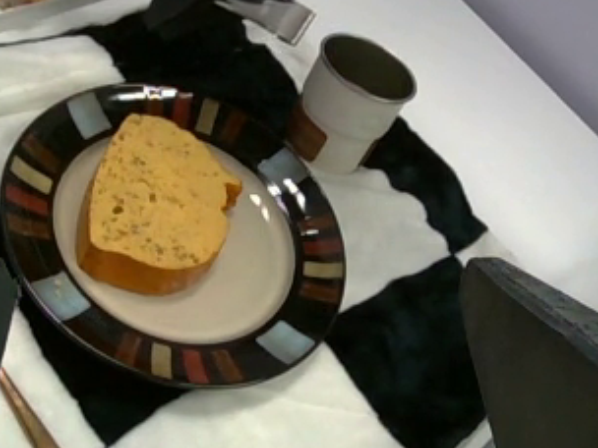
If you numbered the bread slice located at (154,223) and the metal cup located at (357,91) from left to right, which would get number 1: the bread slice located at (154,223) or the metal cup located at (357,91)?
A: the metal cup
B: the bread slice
B
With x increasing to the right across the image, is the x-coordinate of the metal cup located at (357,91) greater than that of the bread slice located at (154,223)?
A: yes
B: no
A
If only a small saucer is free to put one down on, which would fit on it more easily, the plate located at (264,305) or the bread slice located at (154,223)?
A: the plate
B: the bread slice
B
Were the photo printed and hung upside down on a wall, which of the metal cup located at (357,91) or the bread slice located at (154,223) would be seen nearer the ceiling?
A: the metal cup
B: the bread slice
B
